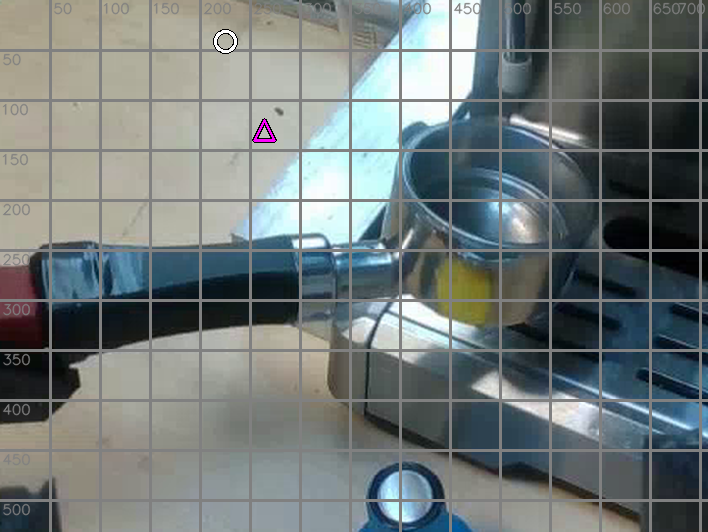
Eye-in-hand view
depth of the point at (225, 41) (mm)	589
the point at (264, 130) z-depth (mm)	538
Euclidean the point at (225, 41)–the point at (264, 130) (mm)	80
